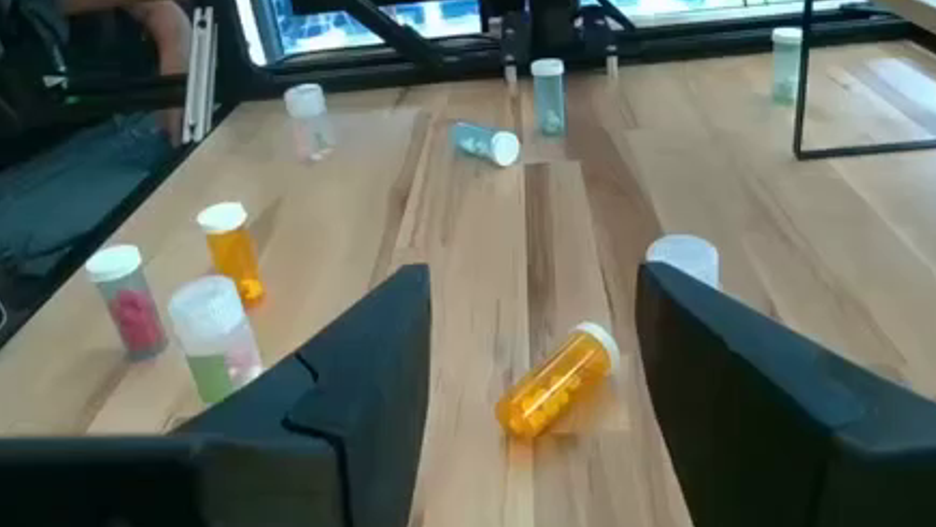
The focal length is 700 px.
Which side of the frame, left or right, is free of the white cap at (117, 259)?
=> Right.
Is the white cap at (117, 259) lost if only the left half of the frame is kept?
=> No.
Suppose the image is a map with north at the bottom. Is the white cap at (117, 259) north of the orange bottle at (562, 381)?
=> No.
